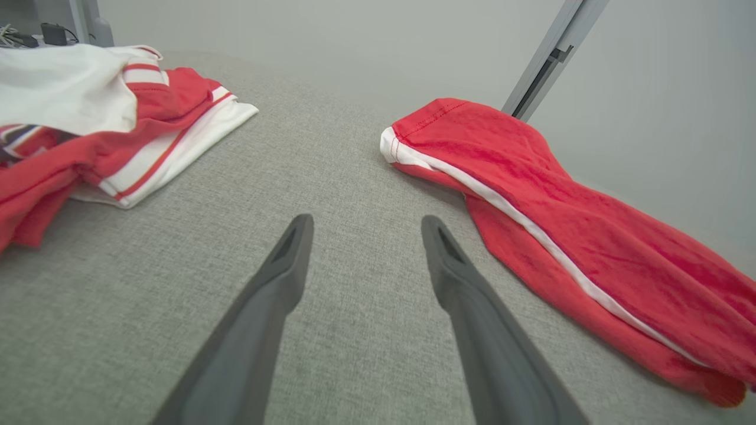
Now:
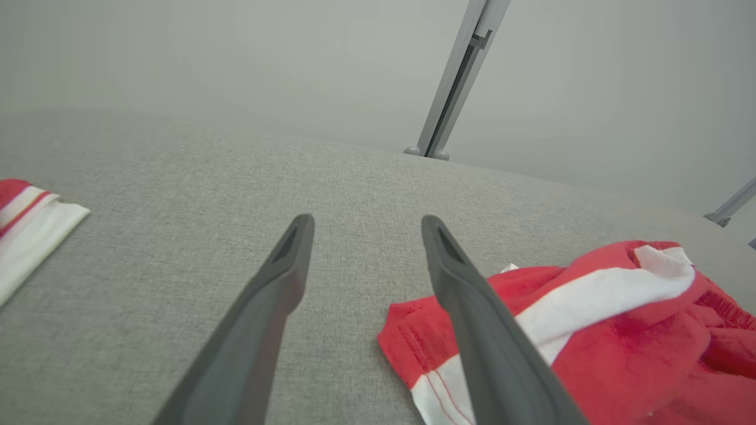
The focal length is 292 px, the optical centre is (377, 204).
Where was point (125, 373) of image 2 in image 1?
[292, 195]
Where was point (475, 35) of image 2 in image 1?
[556, 48]
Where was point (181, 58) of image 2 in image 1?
[296, 34]
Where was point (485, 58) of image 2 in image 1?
[563, 71]
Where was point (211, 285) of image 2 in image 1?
[340, 168]
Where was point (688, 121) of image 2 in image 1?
out of view
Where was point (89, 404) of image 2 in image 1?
[272, 203]
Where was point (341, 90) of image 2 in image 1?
[422, 81]
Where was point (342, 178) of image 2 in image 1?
hidden
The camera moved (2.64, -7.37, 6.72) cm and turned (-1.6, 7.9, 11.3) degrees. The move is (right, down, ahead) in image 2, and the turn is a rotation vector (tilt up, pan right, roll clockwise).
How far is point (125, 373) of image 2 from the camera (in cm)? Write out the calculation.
In image 1: (292, 195)
Lens distortion: too large to triangulate
Depth by eye ~ 12.5 cm
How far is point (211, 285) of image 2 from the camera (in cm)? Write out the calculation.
In image 1: (340, 168)
Lens distortion: small
With the camera's turn undone = (340, 168) rotated by (1.6, -7.9, -11.3) degrees = (291, 171)
Disparity in y = 171 - 285 = -114 px
Pixels from centre = 171 - 204 = -33 px
Depth = (focal length * move down - pixels from centre * move ahead) / disparity = (292 * (-7.37) - (-33) * 6.72) / (-114) = (-2152.04 - (-221.76)) / (-114) = -1930.28 / (-114) = 16.9 cm
